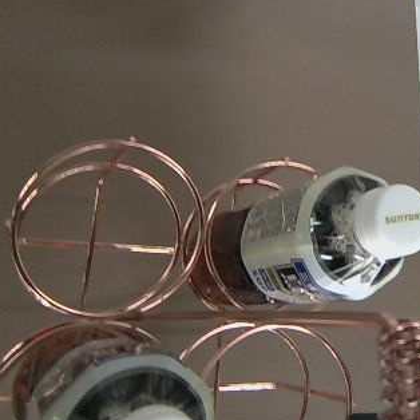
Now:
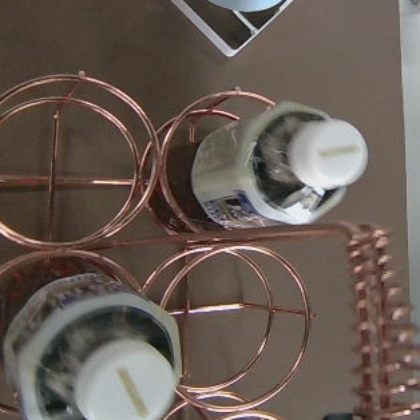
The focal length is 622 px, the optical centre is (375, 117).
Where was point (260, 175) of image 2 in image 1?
moved
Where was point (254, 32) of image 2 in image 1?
out of view
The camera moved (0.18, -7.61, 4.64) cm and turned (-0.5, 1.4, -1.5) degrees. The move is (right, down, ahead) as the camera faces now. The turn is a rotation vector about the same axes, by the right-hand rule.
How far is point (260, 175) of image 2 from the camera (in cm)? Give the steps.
In image 1: it moved, so can't triangulate
Estimated depth ≈ 29.8 cm
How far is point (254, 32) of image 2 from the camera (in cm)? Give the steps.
In image 1: out of view, so can't triangulate
Estimated depth ≈ 48.0 cm
